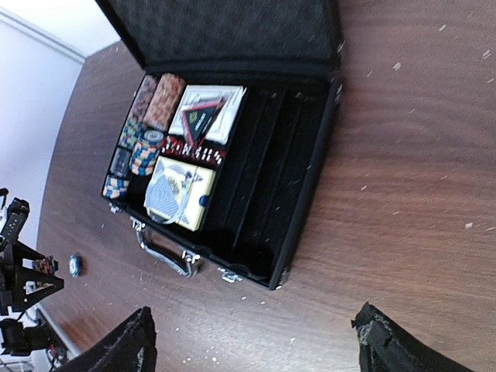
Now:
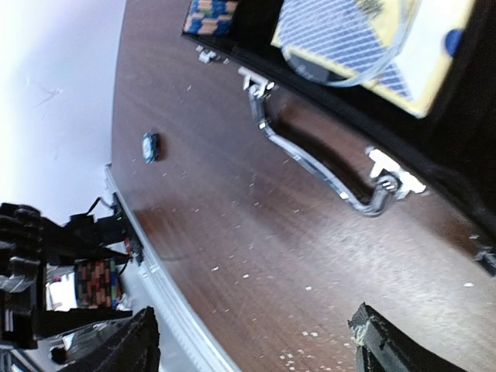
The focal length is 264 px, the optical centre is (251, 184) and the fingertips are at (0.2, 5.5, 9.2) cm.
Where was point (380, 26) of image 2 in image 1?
[178, 198]
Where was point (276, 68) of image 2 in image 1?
[144, 217]
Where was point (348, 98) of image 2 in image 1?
[169, 228]
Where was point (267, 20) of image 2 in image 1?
[142, 191]
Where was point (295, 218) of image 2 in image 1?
[163, 291]
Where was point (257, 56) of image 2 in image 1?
[137, 212]
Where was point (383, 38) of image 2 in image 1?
[179, 202]
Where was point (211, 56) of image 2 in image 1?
[117, 209]
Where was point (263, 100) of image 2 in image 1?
[141, 232]
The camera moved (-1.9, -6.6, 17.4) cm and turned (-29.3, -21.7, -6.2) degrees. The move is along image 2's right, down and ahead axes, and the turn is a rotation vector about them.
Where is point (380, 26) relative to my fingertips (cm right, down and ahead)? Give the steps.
Same point in image 1: (178, 198)
Lens distortion: too large to triangulate
Estimated depth ≈ 8.3 cm
Right of the camera ≈ 5.2 cm
Down from the camera ≈ -6.3 cm
From the fingertips = (right, down, depth) - fingertips = (5.2, -6.3, 8.3) - (0.2, 5.5, 9.2) = (5.0, -11.8, -0.9) cm
Between the fingers? no
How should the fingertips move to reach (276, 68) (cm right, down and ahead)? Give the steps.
Same point in image 1: (144, 217)
Lens distortion: too large to triangulate
Estimated depth ≈ 12.3 cm
Right of the camera ≈ 1.2 cm
Down from the camera ≈ -5.8 cm
From the fingertips = (right, down, depth) - fingertips = (1.2, -5.8, 12.3) - (0.2, 5.5, 9.2) = (1.0, -11.3, 3.1) cm
Between the fingers? no
